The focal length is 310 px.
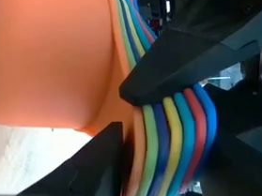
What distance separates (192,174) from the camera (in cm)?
9.2

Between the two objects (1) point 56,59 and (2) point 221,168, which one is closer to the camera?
(2) point 221,168

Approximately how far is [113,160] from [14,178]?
0.145m

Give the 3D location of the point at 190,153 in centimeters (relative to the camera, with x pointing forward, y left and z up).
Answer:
(9.0, -1.7, -1.6)

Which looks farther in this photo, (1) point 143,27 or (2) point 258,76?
(2) point 258,76

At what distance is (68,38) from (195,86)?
54 millimetres

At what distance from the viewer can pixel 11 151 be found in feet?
0.644

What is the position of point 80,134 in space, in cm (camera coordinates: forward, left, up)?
(32.1, 5.4, -3.8)

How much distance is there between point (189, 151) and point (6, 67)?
0.255 feet

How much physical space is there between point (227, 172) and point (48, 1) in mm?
90

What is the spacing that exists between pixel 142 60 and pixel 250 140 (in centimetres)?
6.4

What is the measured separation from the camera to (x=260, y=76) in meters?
0.150

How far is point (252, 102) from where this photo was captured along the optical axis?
140 mm

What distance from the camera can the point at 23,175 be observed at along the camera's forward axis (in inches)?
8.31

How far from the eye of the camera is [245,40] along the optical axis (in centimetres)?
10.0

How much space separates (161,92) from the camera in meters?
0.092

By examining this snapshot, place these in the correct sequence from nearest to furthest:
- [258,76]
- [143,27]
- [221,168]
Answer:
1. [221,168]
2. [143,27]
3. [258,76]

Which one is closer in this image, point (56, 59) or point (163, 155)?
point (163, 155)

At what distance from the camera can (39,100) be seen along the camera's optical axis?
126 mm

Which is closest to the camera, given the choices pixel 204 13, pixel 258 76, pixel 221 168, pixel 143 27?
pixel 221 168

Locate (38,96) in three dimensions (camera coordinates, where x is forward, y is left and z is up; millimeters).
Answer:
(125, 38, 1)

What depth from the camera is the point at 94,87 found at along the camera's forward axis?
125 millimetres
